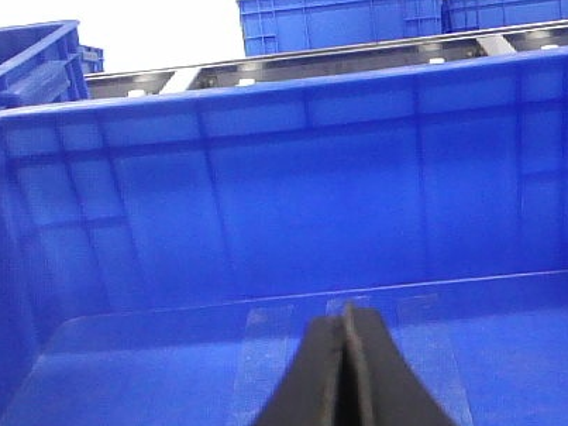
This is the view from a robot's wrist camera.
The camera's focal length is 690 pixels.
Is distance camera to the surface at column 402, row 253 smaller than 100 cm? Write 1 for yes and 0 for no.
1
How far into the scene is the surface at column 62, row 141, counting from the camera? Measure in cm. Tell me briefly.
Close to 45.1 cm.
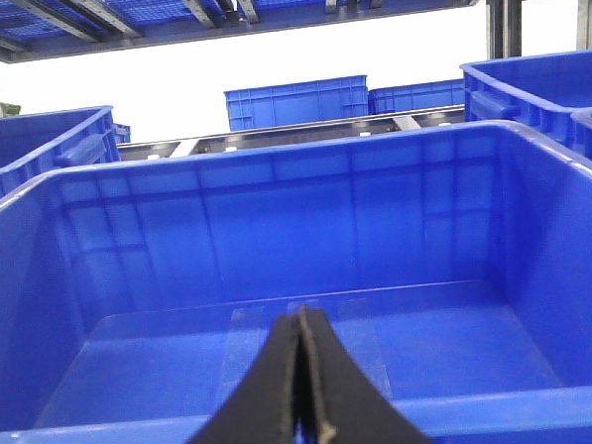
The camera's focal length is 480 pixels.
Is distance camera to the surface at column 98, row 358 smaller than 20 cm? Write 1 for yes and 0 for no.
0
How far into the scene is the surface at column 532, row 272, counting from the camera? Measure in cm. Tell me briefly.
Close to 38.1 cm.
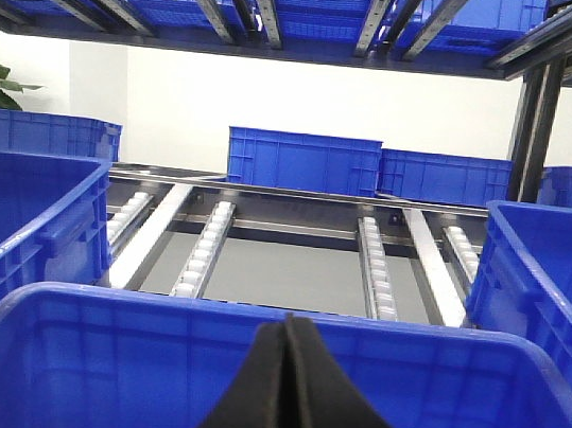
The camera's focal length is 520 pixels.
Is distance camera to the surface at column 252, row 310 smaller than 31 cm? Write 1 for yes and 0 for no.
0
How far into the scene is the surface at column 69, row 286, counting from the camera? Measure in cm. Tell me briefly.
Close to 42.5 cm.
